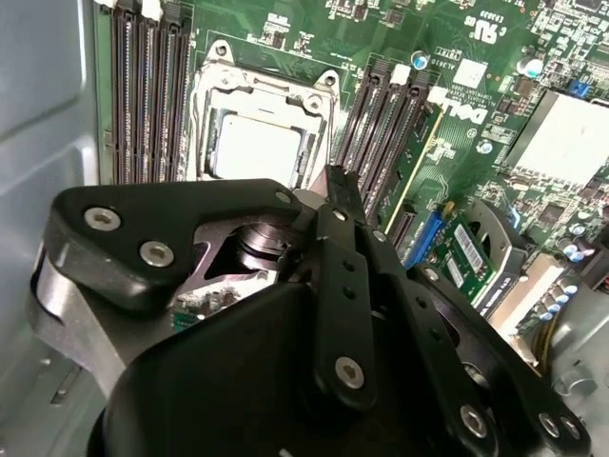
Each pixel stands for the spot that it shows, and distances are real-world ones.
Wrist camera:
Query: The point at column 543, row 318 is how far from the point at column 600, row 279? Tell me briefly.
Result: Around 53 mm.
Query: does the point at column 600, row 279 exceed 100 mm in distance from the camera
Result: Yes.
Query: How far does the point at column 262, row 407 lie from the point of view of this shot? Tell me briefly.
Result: 61 mm or so.
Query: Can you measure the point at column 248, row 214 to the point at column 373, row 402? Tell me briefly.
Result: 56 mm
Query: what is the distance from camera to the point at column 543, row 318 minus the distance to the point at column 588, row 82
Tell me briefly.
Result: by 81 mm
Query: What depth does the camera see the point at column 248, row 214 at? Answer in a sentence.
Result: It's about 101 mm away.
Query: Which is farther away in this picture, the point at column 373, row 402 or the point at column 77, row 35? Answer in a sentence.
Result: The point at column 77, row 35 is further away.
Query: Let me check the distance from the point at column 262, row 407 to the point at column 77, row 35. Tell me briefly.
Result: roughly 193 mm
